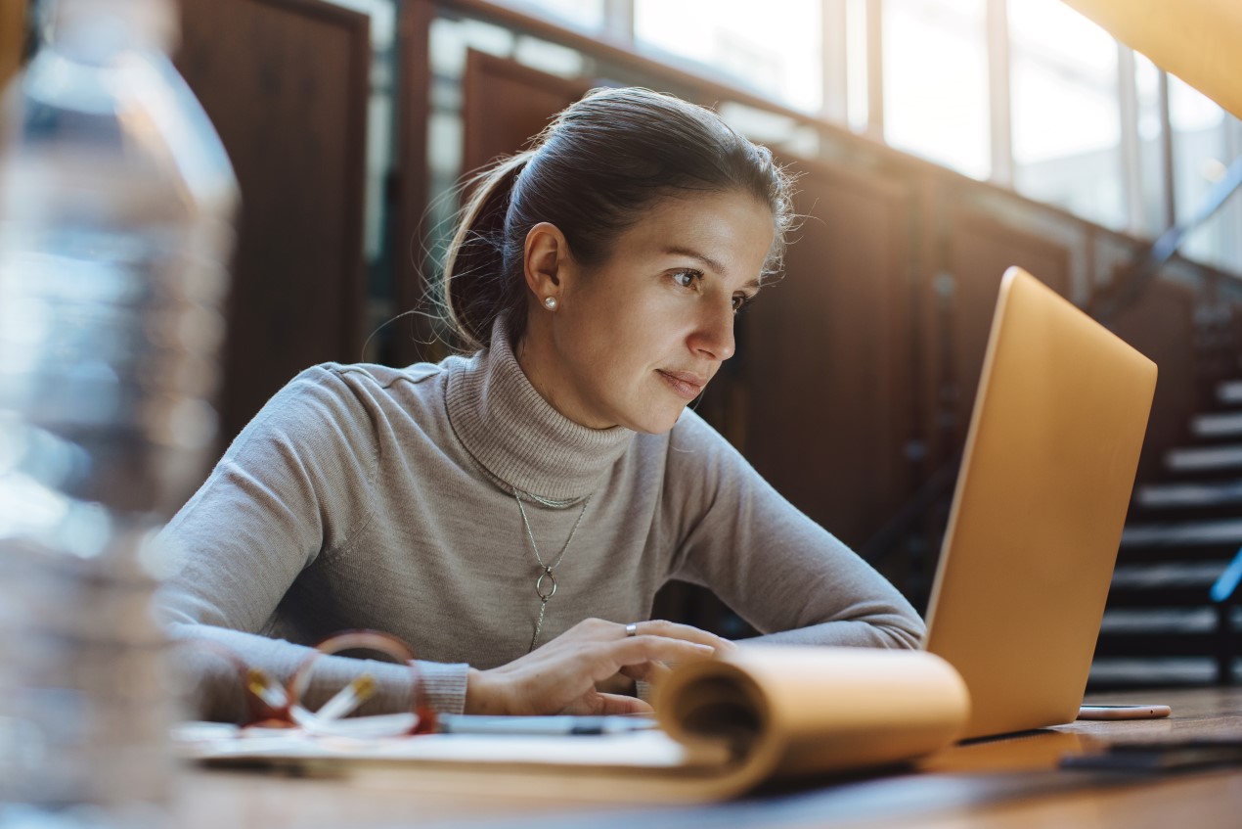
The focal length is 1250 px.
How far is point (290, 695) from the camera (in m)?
0.793
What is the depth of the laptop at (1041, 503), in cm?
87.9
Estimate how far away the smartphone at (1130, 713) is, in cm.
115.4
